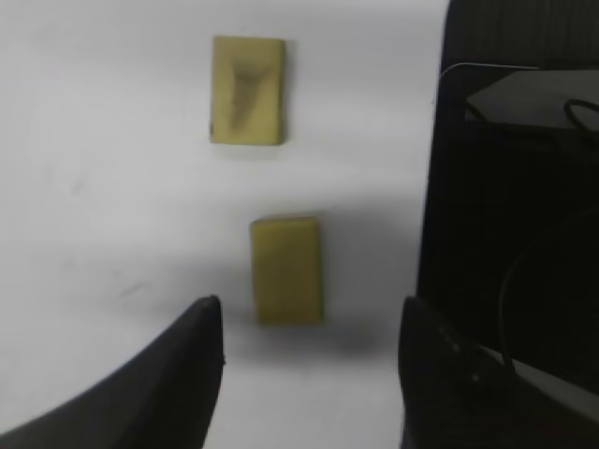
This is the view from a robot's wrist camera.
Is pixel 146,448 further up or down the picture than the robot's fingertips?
down
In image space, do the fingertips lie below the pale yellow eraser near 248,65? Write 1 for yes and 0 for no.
1
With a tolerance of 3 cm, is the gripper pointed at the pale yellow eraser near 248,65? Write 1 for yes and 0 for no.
0
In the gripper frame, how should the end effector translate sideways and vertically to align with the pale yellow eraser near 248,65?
left 1.8 cm, then up 6.3 cm
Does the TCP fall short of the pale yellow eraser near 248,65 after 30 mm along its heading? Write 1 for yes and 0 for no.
1
